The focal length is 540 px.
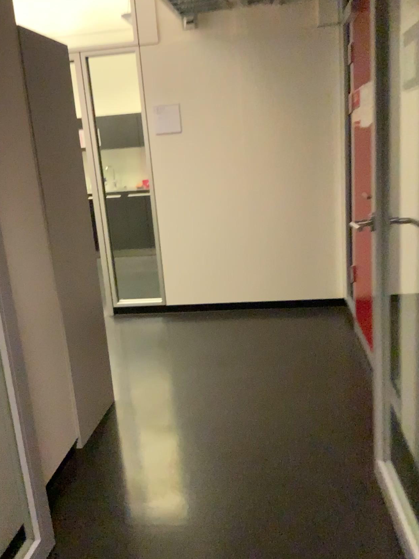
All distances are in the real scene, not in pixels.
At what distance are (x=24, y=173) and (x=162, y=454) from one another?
137 centimetres

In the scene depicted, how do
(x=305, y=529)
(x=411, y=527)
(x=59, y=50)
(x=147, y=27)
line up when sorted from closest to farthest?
1. (x=411, y=527)
2. (x=305, y=529)
3. (x=59, y=50)
4. (x=147, y=27)

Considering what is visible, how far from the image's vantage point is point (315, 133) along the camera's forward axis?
4.11 m

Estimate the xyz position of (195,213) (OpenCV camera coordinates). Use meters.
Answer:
(-0.12, -0.54, 4.37)

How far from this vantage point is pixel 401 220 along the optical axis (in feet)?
6.40

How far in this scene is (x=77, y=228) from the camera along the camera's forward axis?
2610 millimetres

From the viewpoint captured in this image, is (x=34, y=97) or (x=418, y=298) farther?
(x=34, y=97)

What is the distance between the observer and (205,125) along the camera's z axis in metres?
4.19

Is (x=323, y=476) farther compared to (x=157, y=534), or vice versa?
(x=323, y=476)

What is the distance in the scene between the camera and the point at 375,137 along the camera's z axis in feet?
6.38

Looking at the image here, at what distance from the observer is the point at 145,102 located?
13.8ft

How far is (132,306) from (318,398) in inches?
90.0

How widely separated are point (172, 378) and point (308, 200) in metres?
1.86

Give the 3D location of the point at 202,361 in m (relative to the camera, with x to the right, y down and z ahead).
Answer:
(-0.04, 0.53, 3.51)

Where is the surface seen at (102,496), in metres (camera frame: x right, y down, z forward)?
(-0.44, 0.88, 2.19)

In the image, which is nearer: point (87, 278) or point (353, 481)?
point (353, 481)

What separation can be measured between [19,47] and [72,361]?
1.39 m

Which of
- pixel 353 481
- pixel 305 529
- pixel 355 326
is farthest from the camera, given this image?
pixel 355 326

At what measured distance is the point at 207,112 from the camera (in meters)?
4.16

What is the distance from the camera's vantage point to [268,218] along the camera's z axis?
431cm

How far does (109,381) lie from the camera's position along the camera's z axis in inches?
118

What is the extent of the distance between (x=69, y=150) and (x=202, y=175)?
185 cm

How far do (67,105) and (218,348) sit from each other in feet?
6.21
